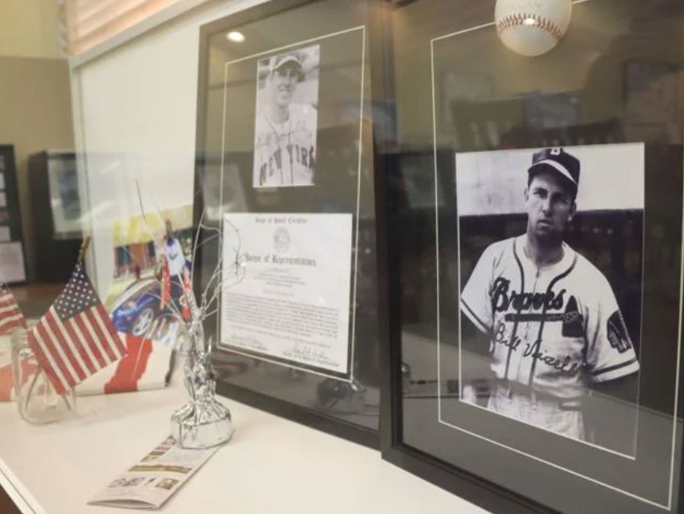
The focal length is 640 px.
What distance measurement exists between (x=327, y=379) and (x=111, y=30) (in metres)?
1.24

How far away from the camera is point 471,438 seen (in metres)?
0.70

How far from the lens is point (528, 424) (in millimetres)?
653

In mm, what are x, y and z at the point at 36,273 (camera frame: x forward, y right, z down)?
(2218, -1069, 57)

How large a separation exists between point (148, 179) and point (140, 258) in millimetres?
188

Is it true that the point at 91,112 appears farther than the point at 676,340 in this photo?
Yes

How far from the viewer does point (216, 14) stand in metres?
1.22

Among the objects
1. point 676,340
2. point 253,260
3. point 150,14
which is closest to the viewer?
point 676,340

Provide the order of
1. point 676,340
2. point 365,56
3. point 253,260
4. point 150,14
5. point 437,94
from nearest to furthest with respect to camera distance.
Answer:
point 676,340 → point 437,94 → point 365,56 → point 253,260 → point 150,14

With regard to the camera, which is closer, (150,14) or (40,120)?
(150,14)

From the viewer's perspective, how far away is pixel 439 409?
0.74 m

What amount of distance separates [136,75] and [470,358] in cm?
118

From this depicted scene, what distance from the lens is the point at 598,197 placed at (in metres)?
0.59

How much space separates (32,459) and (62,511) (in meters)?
0.17

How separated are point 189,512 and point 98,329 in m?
0.44

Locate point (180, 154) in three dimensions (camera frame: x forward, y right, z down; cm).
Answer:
(137, -35, -22)

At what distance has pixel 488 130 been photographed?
666 millimetres

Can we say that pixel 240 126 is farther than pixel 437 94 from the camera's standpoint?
Yes

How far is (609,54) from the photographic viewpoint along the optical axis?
22.5 inches

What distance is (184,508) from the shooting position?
0.71m

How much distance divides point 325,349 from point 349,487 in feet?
0.71

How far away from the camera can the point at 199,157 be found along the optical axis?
113cm

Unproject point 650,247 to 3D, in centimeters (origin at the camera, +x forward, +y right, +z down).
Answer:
(56, 26, -1)
